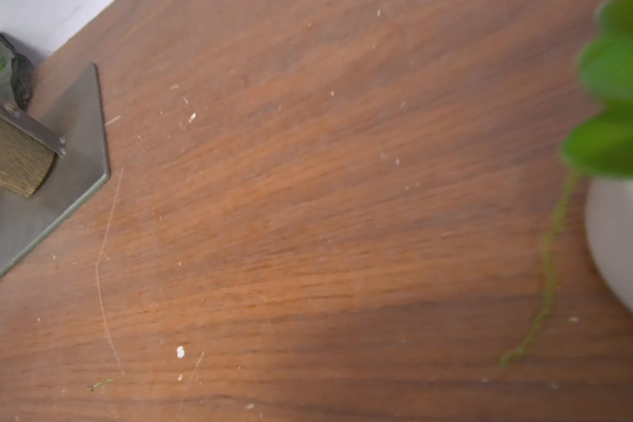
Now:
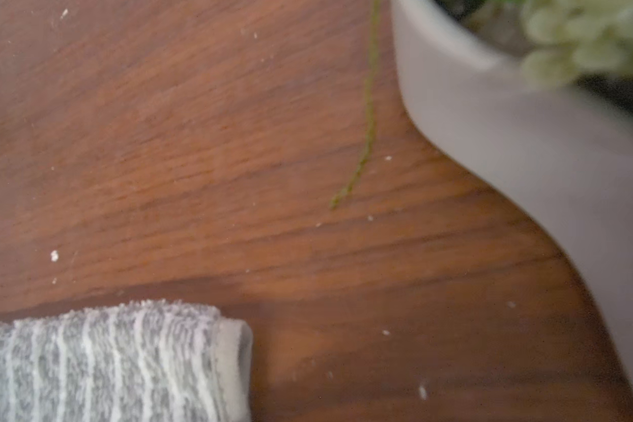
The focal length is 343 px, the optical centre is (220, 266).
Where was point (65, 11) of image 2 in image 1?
[194, 115]
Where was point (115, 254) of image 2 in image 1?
[244, 363]
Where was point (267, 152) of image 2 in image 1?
[418, 288]
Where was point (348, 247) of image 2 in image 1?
[527, 415]
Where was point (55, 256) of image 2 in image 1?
[181, 352]
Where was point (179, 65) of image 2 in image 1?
[312, 181]
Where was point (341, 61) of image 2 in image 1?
[504, 203]
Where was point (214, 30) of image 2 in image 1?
[350, 150]
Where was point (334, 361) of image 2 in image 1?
out of view
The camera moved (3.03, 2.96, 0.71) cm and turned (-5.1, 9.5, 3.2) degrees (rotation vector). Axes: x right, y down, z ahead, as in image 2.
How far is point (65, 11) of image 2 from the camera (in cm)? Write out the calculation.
Same point in image 1: (194, 115)
Lens distortion: small, but non-square pixels can throw off triangulation
Estimated depth ≈ 19.3 cm
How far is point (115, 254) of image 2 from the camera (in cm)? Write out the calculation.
Same point in image 1: (244, 363)
Lens distortion: small, but non-square pixels can throw off triangulation
Estimated depth ≈ 13.9 cm
